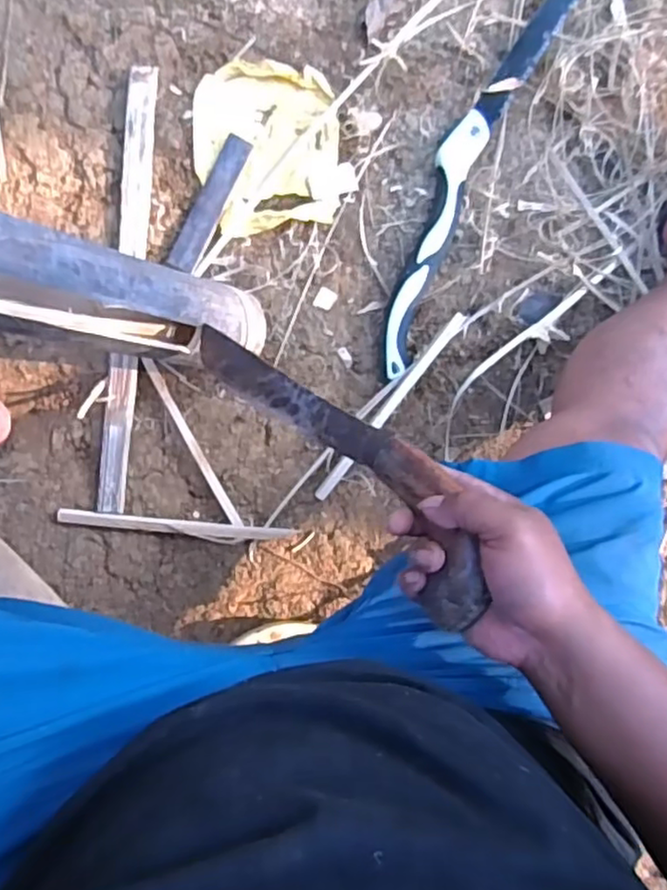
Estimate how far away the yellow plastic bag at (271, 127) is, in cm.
76.0
